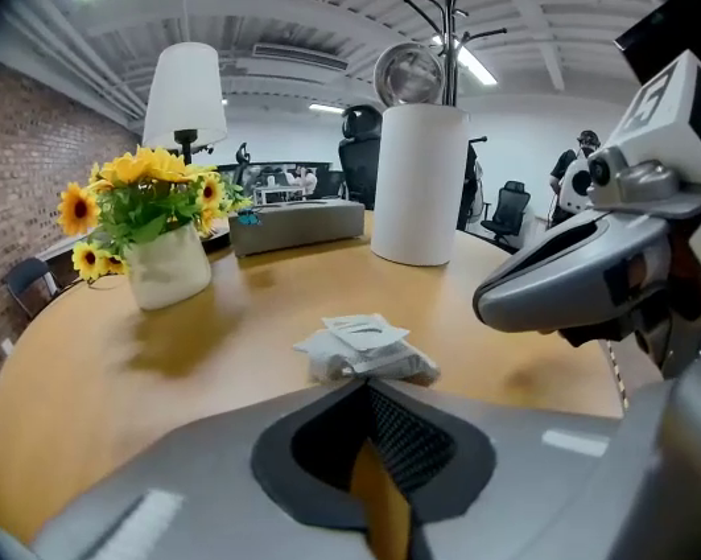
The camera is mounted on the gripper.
Measure how much further back the point at (238, 131) is relative to the point at (482, 334). Behind the point at (482, 334), at a greater camera distance, sits the point at (238, 131), by 125.1 inches.
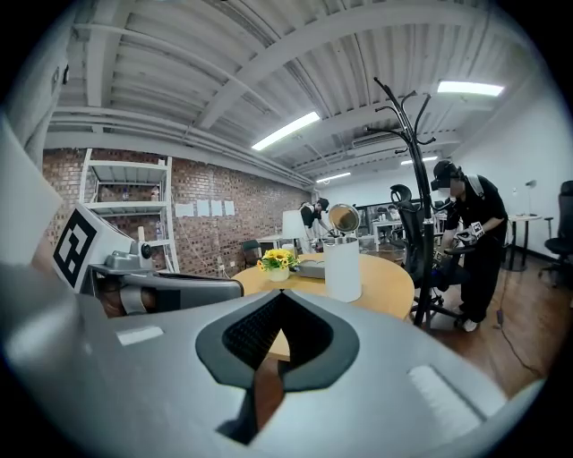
Measure how much further back the point at (386, 160) is relative to the point at (191, 236). Behind the point at (191, 236), at a greater camera distance, sits the point at (386, 160), by 69.8 inches.
